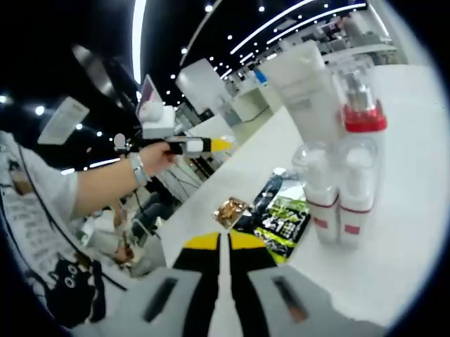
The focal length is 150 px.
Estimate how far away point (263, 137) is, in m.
0.48
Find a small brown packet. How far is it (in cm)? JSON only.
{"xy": [228, 210], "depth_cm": 29.2}
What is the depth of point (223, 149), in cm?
32.3
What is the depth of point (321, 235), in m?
0.12
